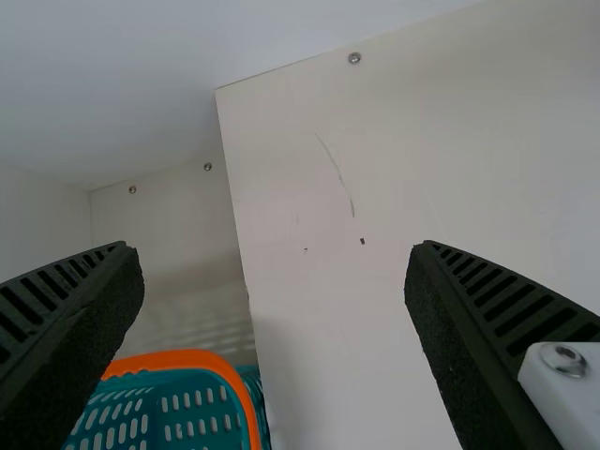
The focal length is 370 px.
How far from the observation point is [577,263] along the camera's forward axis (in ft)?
1.052

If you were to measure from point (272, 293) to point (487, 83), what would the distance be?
312 mm

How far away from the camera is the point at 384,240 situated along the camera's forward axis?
36.3 centimetres

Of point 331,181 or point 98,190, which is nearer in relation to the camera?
point 331,181

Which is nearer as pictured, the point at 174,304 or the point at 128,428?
the point at 128,428

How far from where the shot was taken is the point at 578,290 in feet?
1.036

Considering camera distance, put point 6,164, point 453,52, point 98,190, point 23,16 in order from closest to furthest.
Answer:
point 23,16, point 453,52, point 6,164, point 98,190

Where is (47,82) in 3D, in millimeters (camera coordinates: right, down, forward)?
(-270, -146, 386)

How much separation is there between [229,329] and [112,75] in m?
0.357

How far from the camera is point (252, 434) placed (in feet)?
0.914

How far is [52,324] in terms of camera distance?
0.076 m

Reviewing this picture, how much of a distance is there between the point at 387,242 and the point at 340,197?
6.7cm

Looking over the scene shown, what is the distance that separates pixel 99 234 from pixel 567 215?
2.130 feet

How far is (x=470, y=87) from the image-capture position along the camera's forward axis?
0.381m

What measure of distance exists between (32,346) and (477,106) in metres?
0.410

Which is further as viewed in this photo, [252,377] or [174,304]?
[174,304]

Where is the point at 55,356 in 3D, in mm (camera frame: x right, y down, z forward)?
(-48, 27, 72)

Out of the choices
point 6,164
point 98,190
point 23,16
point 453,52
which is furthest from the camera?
point 98,190

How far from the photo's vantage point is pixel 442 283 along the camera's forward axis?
0.092 metres

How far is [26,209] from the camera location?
0.512 m

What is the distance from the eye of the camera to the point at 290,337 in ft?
1.182

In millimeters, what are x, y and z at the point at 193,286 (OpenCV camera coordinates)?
(-162, 102, 556)

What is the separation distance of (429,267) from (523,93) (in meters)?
0.359
